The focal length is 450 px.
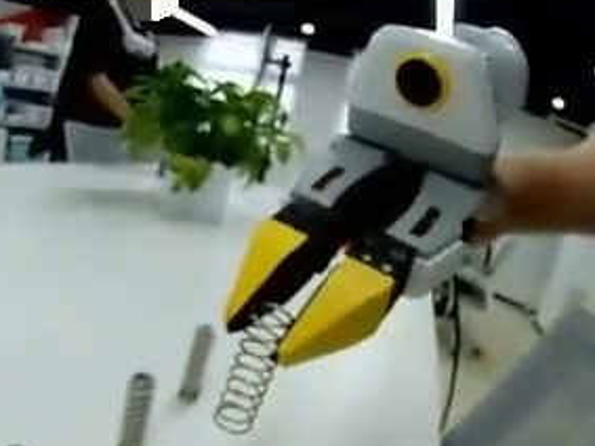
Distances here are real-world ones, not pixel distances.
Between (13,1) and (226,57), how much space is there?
2626 mm

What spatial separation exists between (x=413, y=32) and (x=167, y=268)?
0.467 m

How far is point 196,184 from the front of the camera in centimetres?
87.8

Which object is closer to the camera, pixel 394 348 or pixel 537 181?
pixel 537 181

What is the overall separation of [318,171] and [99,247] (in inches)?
18.68

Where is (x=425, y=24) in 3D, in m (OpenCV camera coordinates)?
(1.420, -2.074, 4.206)

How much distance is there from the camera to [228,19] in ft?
16.009

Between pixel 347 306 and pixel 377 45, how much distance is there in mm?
127

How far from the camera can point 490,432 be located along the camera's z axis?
32.6cm

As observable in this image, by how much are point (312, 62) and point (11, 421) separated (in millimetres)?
4974

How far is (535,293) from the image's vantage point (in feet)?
14.376

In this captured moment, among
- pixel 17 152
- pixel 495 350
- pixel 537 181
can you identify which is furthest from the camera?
pixel 17 152

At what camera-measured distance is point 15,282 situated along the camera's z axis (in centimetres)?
39.3

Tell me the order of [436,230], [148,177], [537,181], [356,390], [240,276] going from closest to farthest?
1. [240,276]
2. [436,230]
3. [537,181]
4. [356,390]
5. [148,177]

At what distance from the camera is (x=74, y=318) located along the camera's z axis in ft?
1.179

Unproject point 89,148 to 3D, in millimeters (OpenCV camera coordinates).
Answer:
(-696, -278, 1401)

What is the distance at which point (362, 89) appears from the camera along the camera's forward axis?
0.705 feet

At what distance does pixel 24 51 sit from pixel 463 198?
5047 mm

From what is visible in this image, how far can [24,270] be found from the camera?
431 millimetres

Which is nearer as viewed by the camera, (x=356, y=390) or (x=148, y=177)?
(x=356, y=390)

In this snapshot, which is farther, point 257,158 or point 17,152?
point 17,152

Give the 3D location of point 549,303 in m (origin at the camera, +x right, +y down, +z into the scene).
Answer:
(2.730, 0.692, 4.146)

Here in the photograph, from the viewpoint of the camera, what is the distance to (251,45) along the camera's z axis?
16.042 feet
